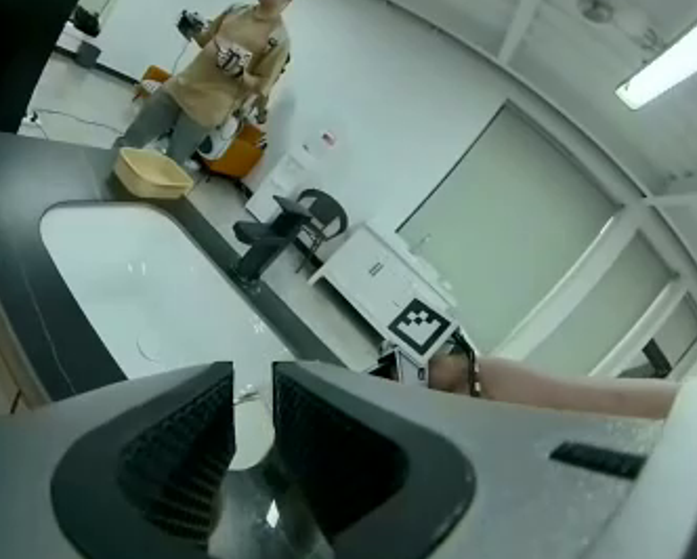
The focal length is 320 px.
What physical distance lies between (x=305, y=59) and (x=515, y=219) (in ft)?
9.376

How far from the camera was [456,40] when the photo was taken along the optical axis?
2.836m

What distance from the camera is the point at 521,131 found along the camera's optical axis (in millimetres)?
3008

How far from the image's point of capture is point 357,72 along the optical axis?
3.038 meters

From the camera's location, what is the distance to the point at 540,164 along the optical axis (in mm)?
3051

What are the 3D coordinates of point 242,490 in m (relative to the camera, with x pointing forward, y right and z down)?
(0.305, -0.097, 0.227)

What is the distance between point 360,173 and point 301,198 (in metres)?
0.702

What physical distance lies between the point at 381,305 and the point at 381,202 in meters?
1.082

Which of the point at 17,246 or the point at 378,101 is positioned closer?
the point at 17,246

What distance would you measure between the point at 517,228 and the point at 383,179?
1.458 m

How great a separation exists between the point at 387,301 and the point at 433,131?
5.826 feet

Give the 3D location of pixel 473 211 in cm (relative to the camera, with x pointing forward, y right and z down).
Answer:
(323.9, 128.9, -65.0)

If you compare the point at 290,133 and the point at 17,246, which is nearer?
the point at 17,246

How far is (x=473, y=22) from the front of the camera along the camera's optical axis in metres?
2.557

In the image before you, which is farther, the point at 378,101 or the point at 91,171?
the point at 378,101

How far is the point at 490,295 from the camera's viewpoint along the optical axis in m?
3.364

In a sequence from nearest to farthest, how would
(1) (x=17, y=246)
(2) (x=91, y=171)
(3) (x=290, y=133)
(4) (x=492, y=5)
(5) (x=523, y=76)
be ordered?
1. (1) (x=17, y=246)
2. (2) (x=91, y=171)
3. (4) (x=492, y=5)
4. (5) (x=523, y=76)
5. (3) (x=290, y=133)

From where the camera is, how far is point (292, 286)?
271.3 centimetres

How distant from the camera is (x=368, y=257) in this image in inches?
113.82

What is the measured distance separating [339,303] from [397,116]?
201.1cm

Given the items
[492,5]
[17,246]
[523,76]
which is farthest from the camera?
[523,76]

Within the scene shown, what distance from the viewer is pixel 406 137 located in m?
3.142

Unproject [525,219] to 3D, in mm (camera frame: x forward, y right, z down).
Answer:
(3178, 1822, -535)
